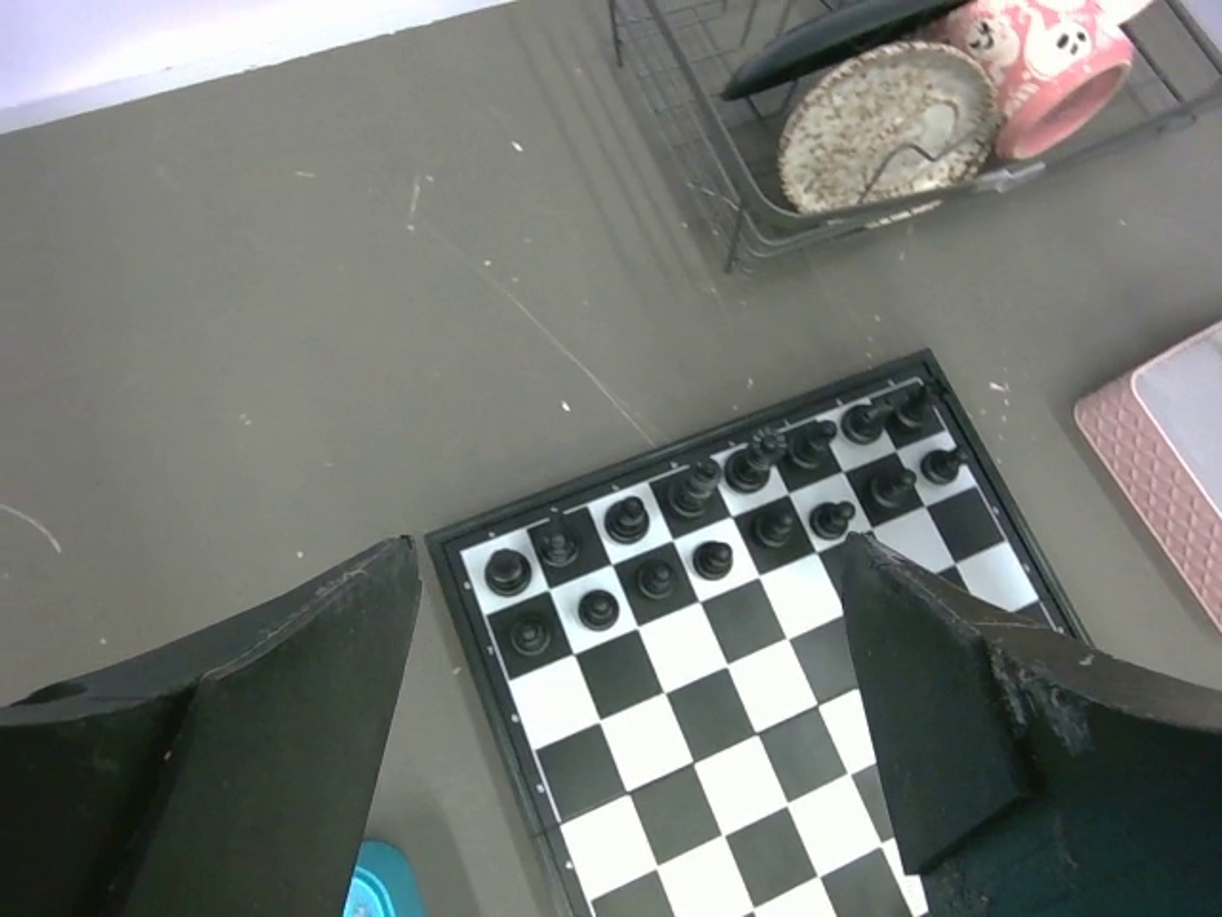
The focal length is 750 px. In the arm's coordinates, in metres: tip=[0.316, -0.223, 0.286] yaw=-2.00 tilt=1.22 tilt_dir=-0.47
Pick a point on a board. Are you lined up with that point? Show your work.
Board: pixel (684, 744)
Where the gripper would land, going straight down: (583, 662)
Offset right in the picture ≈ 0.051 m
Offset up in the picture ≈ -0.039 m
Picture right, in the arm's axes = (cos(yaw), sin(yaw)) = (cos(-2.00), sin(-2.00)) = (-0.416, -0.909)
Picture up, in the arm's axes = (-sin(yaw), cos(yaw)) = (0.909, -0.416)
Move = offset right · picture right + offset up · picture up = 0.051 · (-0.416, -0.909) + (-0.039) · (0.909, -0.416) = (-0.057, -0.030) m
Goal = tip + move = (0.316, -0.223) + (-0.057, -0.030) = (0.259, -0.253) m
Distance to move = √((-0.057)² + (-0.030)²) = 0.064 m
Lined up (within 0.02 m)? 0.064 ≥ 0.02, so no
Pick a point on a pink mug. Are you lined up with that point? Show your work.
Pink mug: pixel (1054, 56)
Where the gripper would land, going straight down: (583, 662)
Offset right in the picture ≈ 0.256 m
Offset up in the picture ≈ 0.324 m
Picture right, in the arm's axes = (cos(yaw), sin(yaw)) = (cos(-2.00), sin(-2.00)) = (-0.416, -0.909)
Picture up, in the arm's axes = (-sin(yaw), cos(yaw)) = (0.909, -0.416)
Move = offset right · picture right + offset up · picture up = 0.256 · (-0.416, -0.909) + 0.324 · (0.909, -0.416) = (0.188, -0.367) m
Goal = tip + move = (0.316, -0.223) + (0.188, -0.367) = (0.504, -0.590) m
Distance to move = √(0.188² + (-0.367)²) = 0.412 m
Lined up (within 0.02 m)? 0.412 ≥ 0.02, so no
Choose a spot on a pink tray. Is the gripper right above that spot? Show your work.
Pink tray: pixel (1152, 421)
Where the gripper would land, going straight down: (583, 662)
Offset right in the picture ≈ 0.317 m
Offset up in the picture ≈ 0.130 m
Picture right, in the arm's axes = (cos(yaw), sin(yaw)) = (cos(-2.00), sin(-2.00)) = (-0.416, -0.909)
Picture up, in the arm's axes = (-sin(yaw), cos(yaw)) = (0.909, -0.416)
Move = offset right · picture right + offset up · picture up = 0.317 · (-0.416, -0.909) + 0.130 · (0.909, -0.416) = (-0.014, -0.342) m
Goal = tip + move = (0.316, -0.223) + (-0.014, -0.342) = (0.302, -0.565) m
Distance to move = √((-0.014)² + (-0.342)²) = 0.342 m
Lined up (within 0.02 m)? 0.342 ≥ 0.02, so no
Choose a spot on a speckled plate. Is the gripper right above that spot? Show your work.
Speckled plate: pixel (923, 94)
Where the gripper would land, going straight down: (583, 662)
Offset right in the picture ≈ 0.182 m
Offset up in the picture ≈ 0.302 m
Picture right, in the arm's axes = (cos(yaw), sin(yaw)) = (cos(-2.00), sin(-2.00)) = (-0.416, -0.909)
Picture up, in the arm's axes = (-sin(yaw), cos(yaw)) = (0.909, -0.416)
Move = offset right · picture right + offset up · picture up = 0.182 · (-0.416, -0.909) + 0.302 · (0.909, -0.416) = (0.199, -0.291) m
Goal = tip + move = (0.316, -0.223) + (0.199, -0.291) = (0.515, -0.514) m
Distance to move = √(0.199² + (-0.291)²) = 0.353 m
Lined up (within 0.02 m)? 0.353 ≥ 0.02, so no
